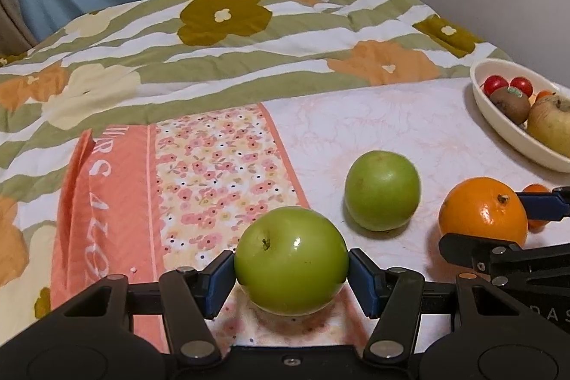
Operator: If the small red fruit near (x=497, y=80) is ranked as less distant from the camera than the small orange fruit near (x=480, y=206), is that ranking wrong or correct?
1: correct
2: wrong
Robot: 2
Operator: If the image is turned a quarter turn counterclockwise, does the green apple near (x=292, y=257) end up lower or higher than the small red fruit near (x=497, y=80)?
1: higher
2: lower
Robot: 2
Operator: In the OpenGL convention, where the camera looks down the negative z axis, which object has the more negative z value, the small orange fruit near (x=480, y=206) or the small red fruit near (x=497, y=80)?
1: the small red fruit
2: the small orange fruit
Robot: 1
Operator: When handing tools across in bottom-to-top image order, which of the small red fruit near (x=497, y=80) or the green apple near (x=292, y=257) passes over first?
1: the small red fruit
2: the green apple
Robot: 2
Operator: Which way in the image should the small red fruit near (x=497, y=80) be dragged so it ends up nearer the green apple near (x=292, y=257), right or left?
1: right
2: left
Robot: 2
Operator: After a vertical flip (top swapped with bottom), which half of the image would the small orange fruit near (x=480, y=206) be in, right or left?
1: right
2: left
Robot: 1
